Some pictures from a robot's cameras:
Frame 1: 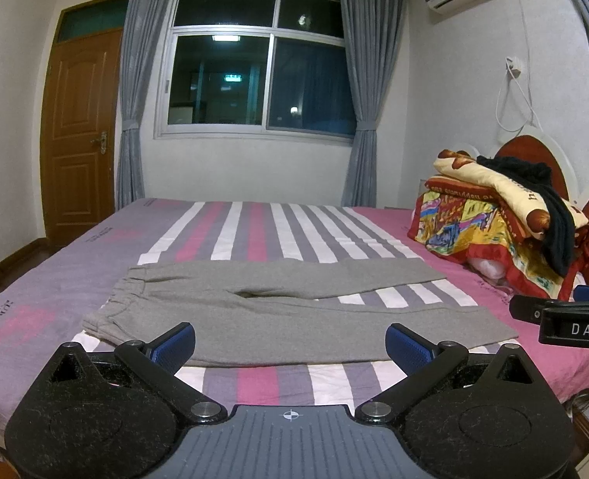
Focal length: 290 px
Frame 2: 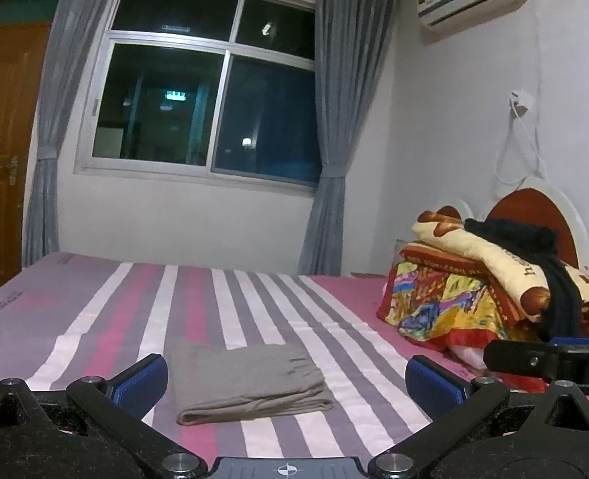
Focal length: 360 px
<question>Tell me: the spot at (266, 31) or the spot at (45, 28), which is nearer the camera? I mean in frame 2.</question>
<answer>spot at (45, 28)</answer>
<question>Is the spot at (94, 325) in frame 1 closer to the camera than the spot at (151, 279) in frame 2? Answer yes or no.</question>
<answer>Yes.</answer>
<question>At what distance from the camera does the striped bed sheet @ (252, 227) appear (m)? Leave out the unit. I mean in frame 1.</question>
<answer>1.07</answer>
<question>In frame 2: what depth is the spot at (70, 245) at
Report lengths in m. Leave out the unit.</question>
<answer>1.82</answer>
